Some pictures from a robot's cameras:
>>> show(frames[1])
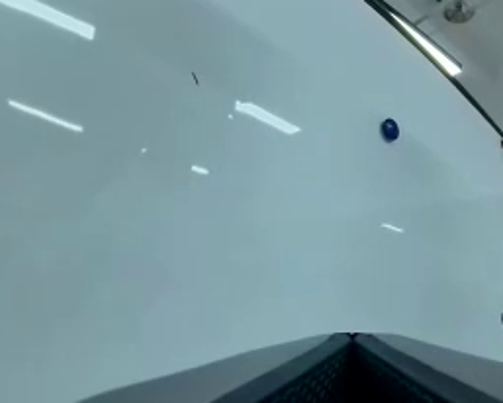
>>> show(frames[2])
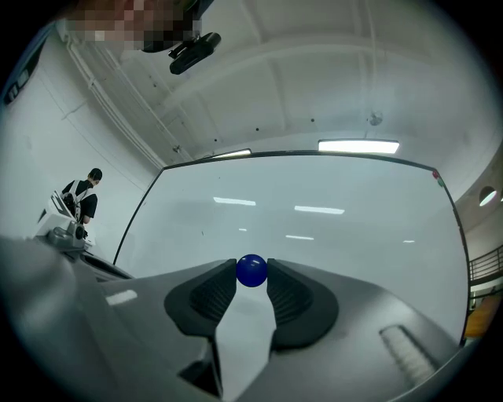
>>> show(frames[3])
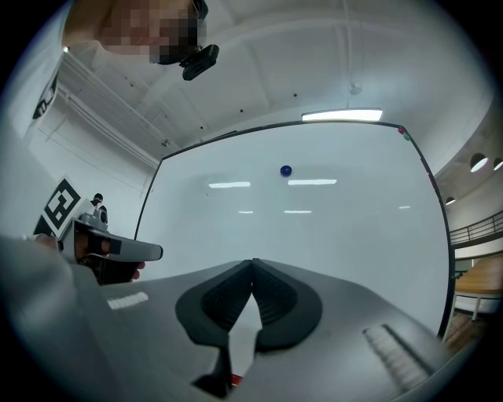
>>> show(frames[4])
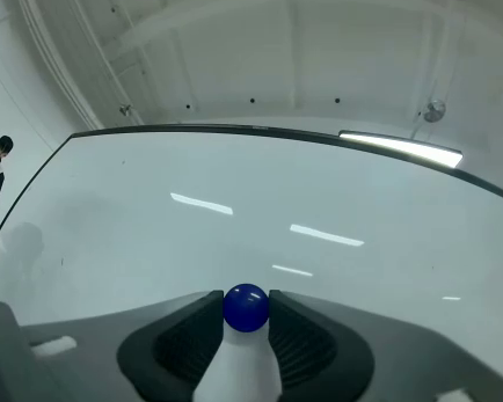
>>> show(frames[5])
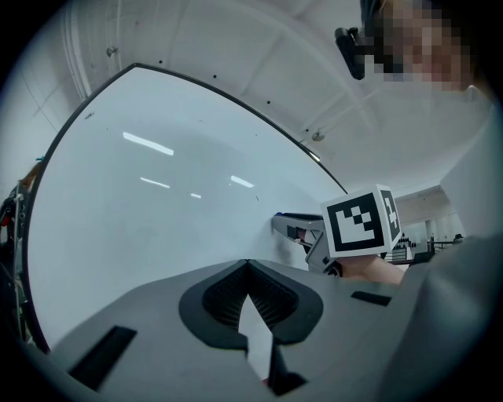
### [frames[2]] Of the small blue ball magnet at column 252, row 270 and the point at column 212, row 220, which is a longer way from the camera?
the point at column 212, row 220

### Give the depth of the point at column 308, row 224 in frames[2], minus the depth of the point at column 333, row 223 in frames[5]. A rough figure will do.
94 millimeters

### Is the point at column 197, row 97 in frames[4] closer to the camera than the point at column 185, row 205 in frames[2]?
no

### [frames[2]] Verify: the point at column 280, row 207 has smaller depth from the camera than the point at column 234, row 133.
yes

